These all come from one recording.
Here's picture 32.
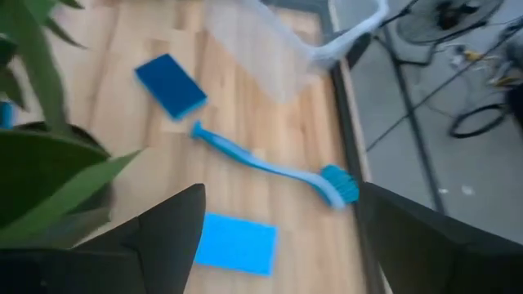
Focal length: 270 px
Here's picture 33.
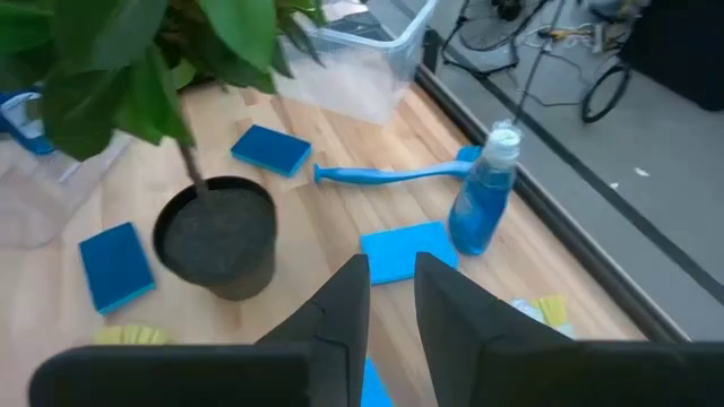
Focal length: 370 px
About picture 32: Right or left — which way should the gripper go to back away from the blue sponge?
right

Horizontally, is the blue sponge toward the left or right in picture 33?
left

